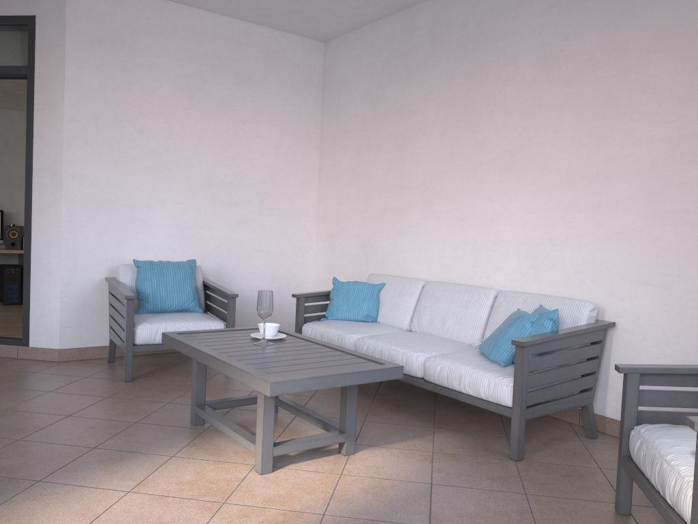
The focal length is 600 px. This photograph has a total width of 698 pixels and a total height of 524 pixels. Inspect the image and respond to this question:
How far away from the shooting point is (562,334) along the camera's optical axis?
3077 mm

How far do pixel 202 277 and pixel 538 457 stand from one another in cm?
325

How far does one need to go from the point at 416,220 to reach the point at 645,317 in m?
1.94

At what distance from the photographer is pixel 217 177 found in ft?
17.3

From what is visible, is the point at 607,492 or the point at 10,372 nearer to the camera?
the point at 607,492

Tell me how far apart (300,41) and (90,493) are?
4.46 m

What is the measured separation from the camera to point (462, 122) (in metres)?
4.37

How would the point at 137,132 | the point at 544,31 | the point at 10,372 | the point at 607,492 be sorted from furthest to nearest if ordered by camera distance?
the point at 137,132 → the point at 10,372 → the point at 544,31 → the point at 607,492

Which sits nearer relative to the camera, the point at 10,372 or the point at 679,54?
the point at 679,54

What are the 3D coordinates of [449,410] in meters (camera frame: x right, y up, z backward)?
(0.63, -0.93, -3.79)

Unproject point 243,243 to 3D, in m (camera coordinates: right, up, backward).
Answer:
(-0.95, 0.17, -5.45)

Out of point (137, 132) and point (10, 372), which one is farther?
point (137, 132)

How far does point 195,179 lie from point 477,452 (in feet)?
10.9

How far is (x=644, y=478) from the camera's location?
2.18m

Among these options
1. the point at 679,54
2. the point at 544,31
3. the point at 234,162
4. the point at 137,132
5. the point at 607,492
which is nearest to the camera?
the point at 607,492

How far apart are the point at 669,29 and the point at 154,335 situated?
3635 millimetres

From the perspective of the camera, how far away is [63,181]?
455 cm

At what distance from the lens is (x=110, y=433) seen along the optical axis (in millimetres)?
3098

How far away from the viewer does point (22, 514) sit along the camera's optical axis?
2206mm

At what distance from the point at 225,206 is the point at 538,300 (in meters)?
2.91

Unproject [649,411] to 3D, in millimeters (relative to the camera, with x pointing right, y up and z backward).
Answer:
(1205, -599, -2421)

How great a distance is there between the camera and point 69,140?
4557 millimetres

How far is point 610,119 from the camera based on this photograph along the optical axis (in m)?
3.45
